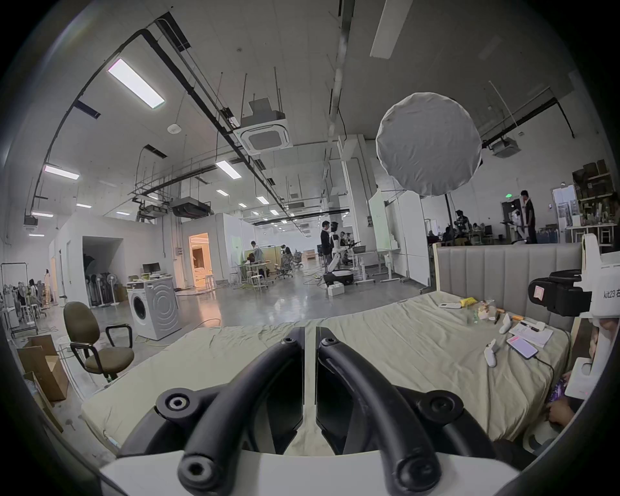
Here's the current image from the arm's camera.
Estimate the distance from the camera to the surface at <335, 217>. (Unit: metres) Just the number.
7.86

how much farther is the surface at <183, 259> compared to the surface at <421, 257>
(Unit: metres) Just the number.
3.92

Quick one: depth of the surface at <273, 112> (metres)? Just the number.
2.80

Which has more distance from the camera: the surface at <424, 356> or the surface at <244, 128>?
surface at <244, 128>

If I'm looking through this camera, how far away is the surface at <196, 277> (metres)? Just the number.
6.78

